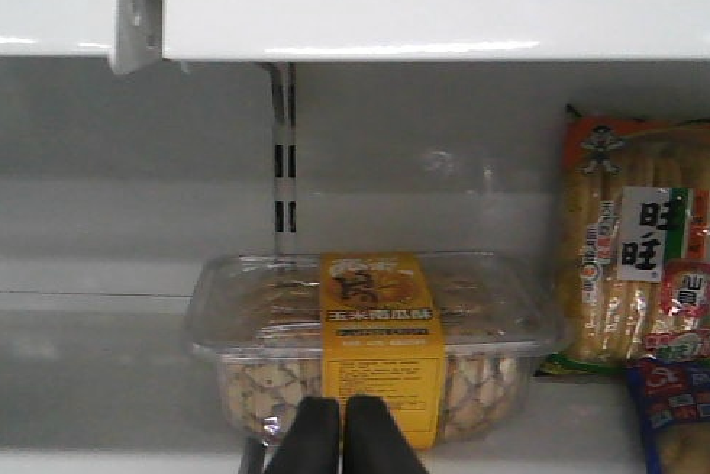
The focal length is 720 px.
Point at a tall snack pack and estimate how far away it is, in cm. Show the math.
Pixel: (635, 270)
Edge pixels: (633, 360), (655, 120)
Size in the image = √((655 - 633)² + (360 - 120)²) = 241 px
Real size ≈ 18.3 cm
Distance = focal length · real size / size in the image = 720 · 18.3 / 241 = 54.7 cm
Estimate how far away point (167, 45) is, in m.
0.20
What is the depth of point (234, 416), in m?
0.47
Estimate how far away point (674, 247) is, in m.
0.54
